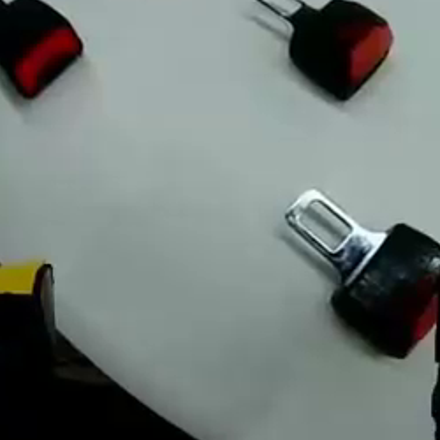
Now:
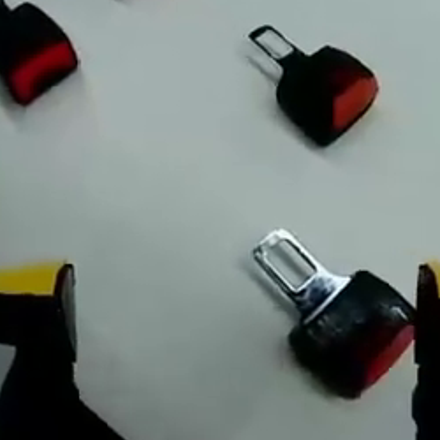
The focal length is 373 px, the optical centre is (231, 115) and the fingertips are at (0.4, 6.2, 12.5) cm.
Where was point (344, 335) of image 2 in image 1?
[388, 293]
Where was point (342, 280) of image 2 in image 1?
[379, 237]
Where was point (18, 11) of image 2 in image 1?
[15, 4]
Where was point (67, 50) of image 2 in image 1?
[70, 35]
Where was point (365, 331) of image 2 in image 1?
[408, 287]
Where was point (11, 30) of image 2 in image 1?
[10, 25]
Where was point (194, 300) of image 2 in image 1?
[229, 272]
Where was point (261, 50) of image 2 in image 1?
[268, 9]
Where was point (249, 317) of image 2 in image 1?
[285, 283]
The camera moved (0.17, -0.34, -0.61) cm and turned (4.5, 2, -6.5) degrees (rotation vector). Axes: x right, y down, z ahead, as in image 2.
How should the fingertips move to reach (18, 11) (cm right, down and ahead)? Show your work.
Match in image 1: (15, 4)
Lens distortion: too large to triangulate
Estimated depth ~ 22.6 cm
Right of the camera ~ -15.0 cm
Down from the camera ~ -7.4 cm
Offset = (right, down, depth) - fingertips = (-15.0, -7.4, 22.6) - (0.4, 6.2, 12.5) = (-15.4, -13.6, 10.1) cm
Would the fingertips close on that exact spot? no
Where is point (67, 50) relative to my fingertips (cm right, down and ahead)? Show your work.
Match in image 1: (70, 35)
Lens distortion: too large to triangulate
Estimated depth ~ 21.6 cm
Right of the camera ~ -10.2 cm
Down from the camera ~ -4.1 cm
Offset = (right, down, depth) - fingertips = (-10.2, -4.1, 21.6) - (0.4, 6.2, 12.5) = (-10.6, -10.3, 9.1) cm
Would the fingertips close on that exact spot? no
